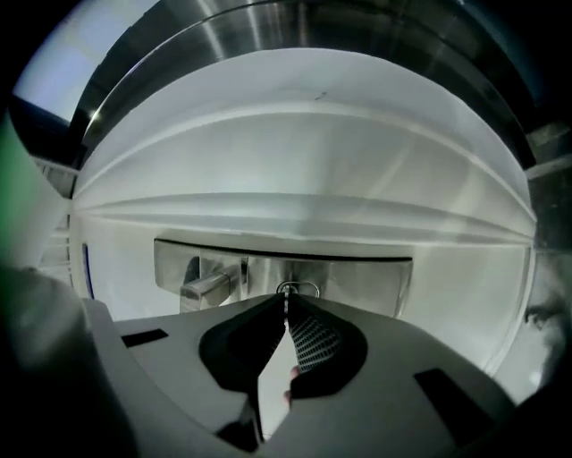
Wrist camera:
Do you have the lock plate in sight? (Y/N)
Y
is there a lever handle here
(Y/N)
Y
